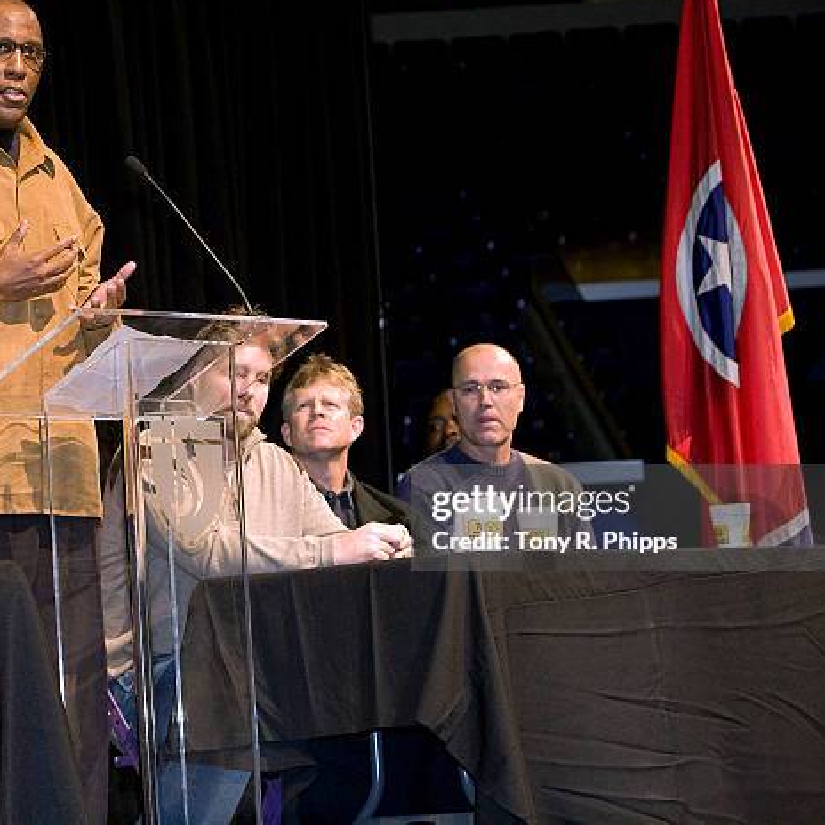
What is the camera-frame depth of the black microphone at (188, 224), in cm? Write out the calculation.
Edges: (128, 155), (256, 312)
Real size across the line of sight ≈ 33.5 cm
Size in the image = √((256 - 128)² + (312 - 155)²) = 203 px
Focal length ≈ 3050 px
Depth = focal length · real size / size in the image = 3050 · 33.5 / 203 = 503.3 cm
